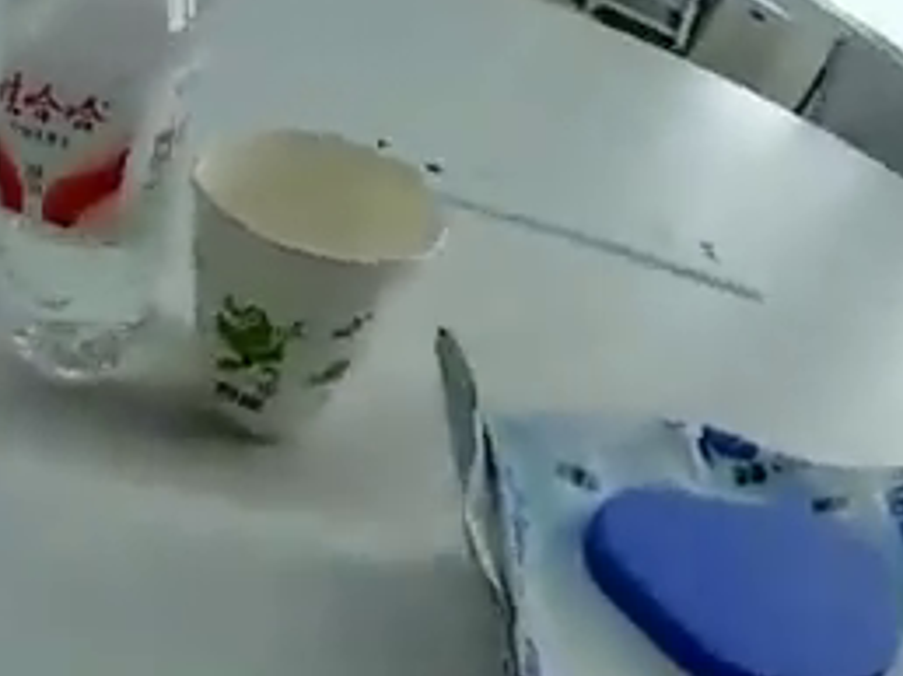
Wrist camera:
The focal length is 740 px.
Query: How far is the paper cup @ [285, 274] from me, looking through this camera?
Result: 7.2 inches
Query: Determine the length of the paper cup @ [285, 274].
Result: 3.5 inches
